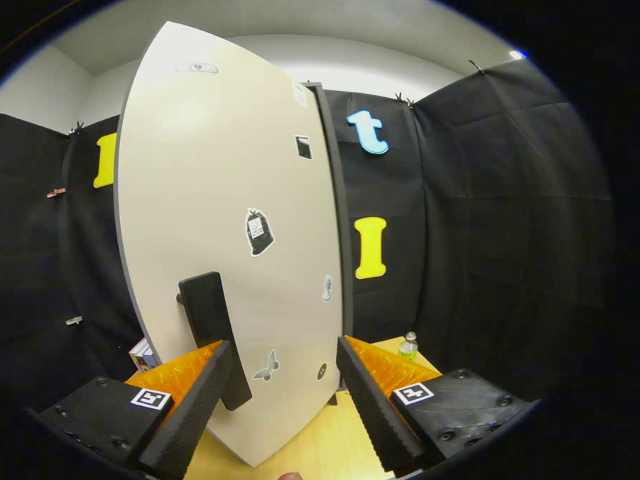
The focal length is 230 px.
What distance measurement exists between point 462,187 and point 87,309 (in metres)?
1.79

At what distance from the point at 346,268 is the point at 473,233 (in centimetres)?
74.9

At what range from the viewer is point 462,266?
90.6cm

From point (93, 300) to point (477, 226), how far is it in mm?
1694

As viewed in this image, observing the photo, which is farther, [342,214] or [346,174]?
[346,174]

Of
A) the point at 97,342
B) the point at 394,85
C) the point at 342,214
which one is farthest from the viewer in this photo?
the point at 394,85

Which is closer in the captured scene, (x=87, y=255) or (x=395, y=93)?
(x=87, y=255)

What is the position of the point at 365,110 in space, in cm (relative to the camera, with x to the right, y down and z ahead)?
(24.9, -71.5, 95.6)

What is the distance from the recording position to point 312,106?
0.37 m

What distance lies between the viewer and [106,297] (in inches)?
25.27

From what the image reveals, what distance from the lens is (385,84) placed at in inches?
39.25

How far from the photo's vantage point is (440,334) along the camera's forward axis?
98.0 centimetres

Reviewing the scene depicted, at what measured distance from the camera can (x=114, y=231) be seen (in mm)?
654

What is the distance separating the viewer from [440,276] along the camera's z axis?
3.318 feet

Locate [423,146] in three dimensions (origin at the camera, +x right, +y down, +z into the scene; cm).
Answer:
(54.8, -53.7, 102.0)

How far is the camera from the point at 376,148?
38.20 inches

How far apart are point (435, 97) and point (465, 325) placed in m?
1.23

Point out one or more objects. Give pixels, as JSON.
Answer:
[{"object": "shoe cabinet door", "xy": [219, 213]}]
